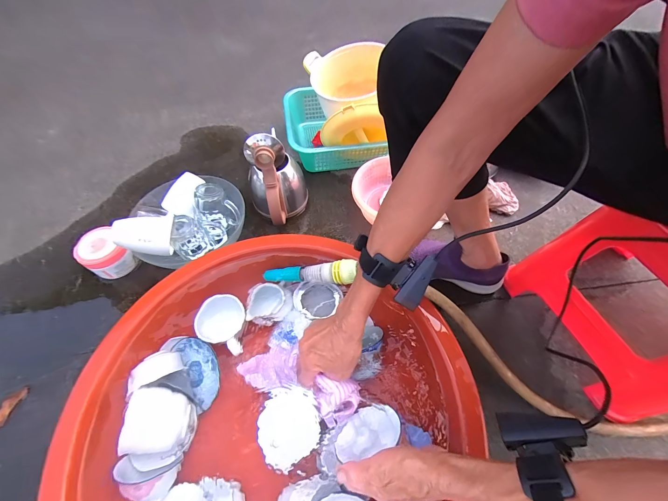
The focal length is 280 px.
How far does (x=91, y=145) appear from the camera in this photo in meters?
0.87

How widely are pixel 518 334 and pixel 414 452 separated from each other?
37.2cm

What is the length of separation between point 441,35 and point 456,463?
426mm

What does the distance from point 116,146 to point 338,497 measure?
108.1cm

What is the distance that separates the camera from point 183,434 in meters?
0.41

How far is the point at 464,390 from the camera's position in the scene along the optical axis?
379mm

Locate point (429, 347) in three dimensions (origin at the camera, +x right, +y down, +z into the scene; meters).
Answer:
(0.143, 0.146, 0.426)

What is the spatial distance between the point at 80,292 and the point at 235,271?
1.277 ft

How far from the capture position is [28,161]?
0.85 meters

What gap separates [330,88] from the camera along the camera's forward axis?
2.600 feet

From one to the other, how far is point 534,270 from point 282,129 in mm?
866

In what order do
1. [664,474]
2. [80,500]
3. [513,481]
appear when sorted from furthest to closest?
[80,500]
[513,481]
[664,474]

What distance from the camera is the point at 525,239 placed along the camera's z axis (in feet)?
2.21

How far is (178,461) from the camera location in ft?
1.26

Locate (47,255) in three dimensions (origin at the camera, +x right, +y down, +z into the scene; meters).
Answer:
(-0.663, 0.012, 0.658)

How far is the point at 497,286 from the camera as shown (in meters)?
0.57

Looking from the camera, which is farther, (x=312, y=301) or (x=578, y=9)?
(x=312, y=301)

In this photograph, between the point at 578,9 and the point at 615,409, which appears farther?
the point at 615,409

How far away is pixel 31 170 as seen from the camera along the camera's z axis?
0.86 m

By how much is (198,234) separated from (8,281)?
454mm

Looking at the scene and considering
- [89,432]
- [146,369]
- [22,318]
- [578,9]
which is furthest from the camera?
[22,318]

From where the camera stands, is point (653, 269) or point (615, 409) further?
point (615, 409)

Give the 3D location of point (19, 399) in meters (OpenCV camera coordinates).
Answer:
(-0.548, 0.260, 0.496)
